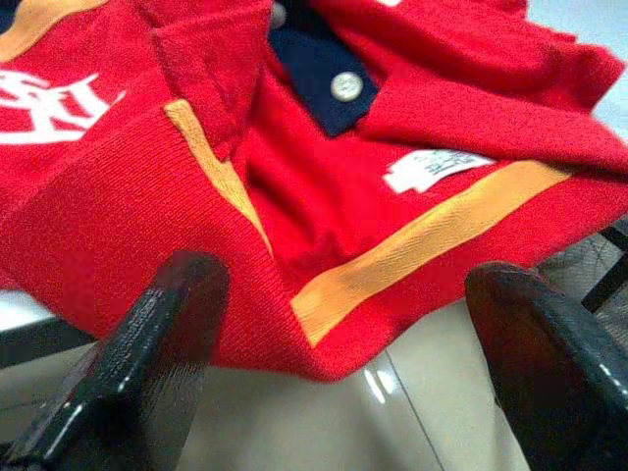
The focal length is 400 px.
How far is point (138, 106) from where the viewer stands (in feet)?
0.415

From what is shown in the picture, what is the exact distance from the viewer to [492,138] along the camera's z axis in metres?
0.167

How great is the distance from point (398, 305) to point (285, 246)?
4.4 cm

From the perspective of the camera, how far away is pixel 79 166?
9.8 centimetres

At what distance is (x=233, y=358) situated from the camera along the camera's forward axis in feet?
0.355

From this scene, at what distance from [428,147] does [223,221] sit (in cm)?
10.7

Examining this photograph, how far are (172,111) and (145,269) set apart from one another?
0.043m

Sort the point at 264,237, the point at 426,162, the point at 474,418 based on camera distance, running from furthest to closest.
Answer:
the point at 474,418 → the point at 426,162 → the point at 264,237

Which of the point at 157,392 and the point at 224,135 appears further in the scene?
the point at 224,135

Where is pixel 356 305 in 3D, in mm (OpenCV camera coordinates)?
(13, 24, 133)

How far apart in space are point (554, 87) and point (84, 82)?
0.235 m

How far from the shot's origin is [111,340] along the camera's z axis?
0.211 ft

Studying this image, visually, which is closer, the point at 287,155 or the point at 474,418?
the point at 287,155

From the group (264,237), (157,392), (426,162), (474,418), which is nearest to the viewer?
(157,392)

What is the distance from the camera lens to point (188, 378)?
0.245 feet

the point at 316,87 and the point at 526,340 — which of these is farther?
the point at 316,87

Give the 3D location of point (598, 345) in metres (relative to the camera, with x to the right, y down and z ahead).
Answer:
(0.045, 0.018, 0.062)

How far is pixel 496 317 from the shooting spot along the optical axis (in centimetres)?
8.6

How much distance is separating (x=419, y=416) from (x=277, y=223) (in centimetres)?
80.4

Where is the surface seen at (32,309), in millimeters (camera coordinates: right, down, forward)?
(-85, 22, 118)

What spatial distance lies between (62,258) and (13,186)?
0.094ft

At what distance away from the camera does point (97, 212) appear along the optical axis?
3.95 inches

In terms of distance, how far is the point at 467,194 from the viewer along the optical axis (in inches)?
5.88
